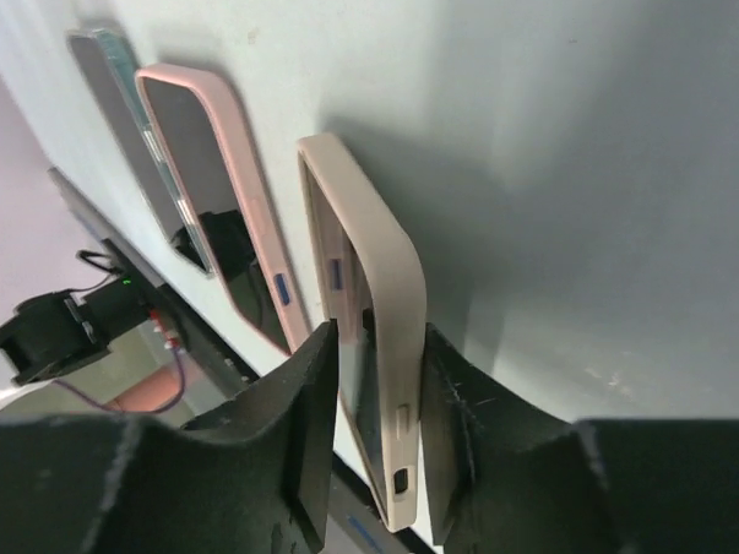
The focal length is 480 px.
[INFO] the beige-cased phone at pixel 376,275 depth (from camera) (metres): 0.107
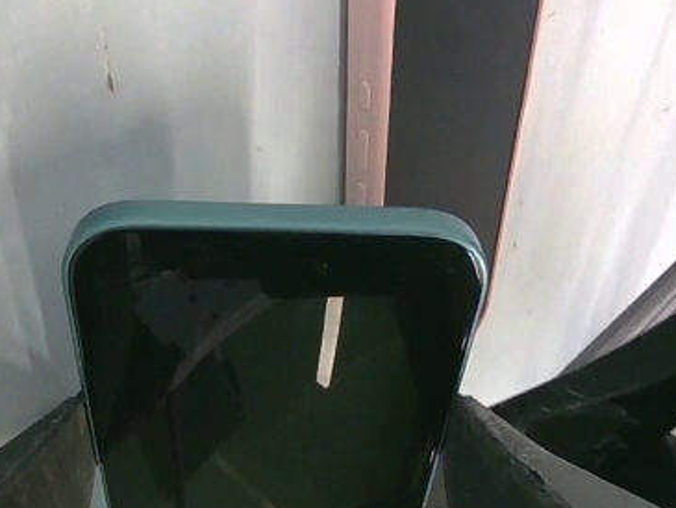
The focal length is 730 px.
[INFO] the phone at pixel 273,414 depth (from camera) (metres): 0.138
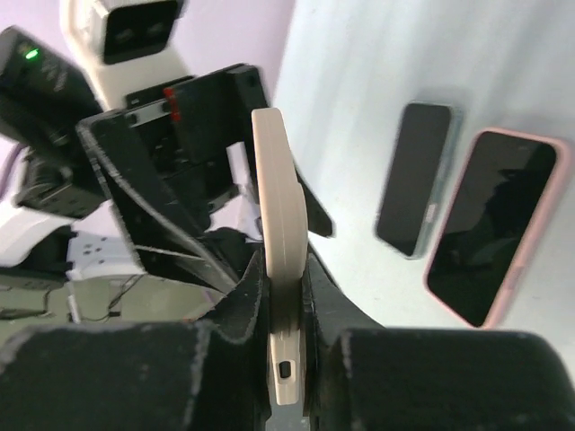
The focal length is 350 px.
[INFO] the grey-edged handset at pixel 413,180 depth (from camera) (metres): 0.344
